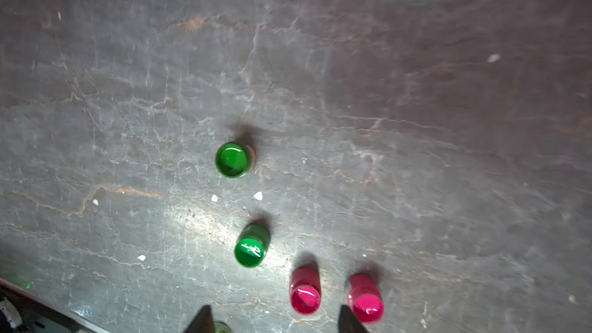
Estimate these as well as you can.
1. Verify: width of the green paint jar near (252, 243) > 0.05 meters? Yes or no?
no
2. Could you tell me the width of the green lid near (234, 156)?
0.034 meters
